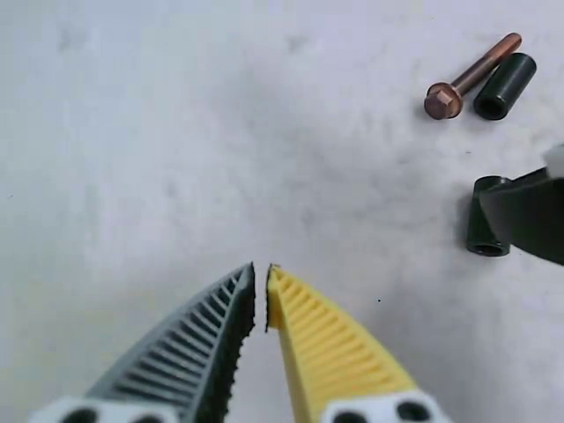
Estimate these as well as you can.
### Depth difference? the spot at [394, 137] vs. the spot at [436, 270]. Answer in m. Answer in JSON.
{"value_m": 0.029}

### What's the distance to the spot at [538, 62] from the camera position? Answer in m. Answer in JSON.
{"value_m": 0.220}

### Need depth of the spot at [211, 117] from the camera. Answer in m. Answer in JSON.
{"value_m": 0.226}

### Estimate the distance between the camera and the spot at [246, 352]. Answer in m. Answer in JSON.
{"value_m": 0.175}

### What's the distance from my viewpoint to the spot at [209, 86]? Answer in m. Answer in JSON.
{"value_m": 0.235}

